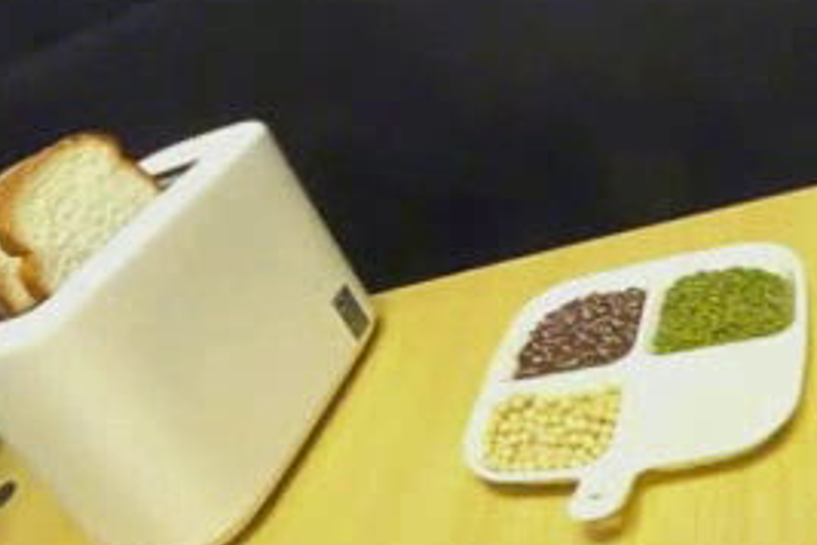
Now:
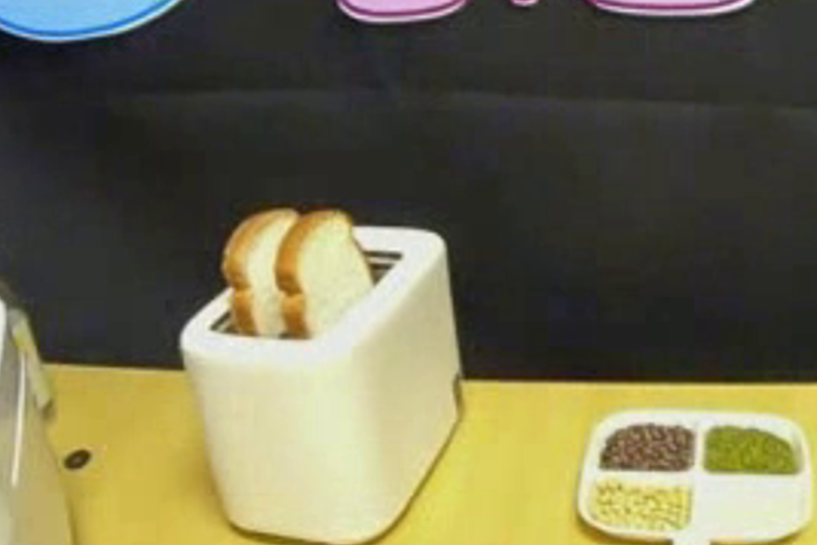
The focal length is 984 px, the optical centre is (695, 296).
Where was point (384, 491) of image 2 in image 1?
[220, 474]
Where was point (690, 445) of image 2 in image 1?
[639, 316]
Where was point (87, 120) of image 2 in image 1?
out of view
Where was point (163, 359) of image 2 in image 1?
hidden
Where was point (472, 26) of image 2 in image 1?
out of view
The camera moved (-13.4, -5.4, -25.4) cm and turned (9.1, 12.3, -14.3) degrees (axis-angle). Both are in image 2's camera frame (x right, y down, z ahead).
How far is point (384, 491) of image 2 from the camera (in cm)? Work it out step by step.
Match in image 1: (220, 474)
Lens distortion: too large to triangulate
Depth ≈ 61.0 cm
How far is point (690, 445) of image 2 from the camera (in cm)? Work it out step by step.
Match in image 1: (639, 316)
Lens distortion: too large to triangulate
Depth ≈ 71.2 cm
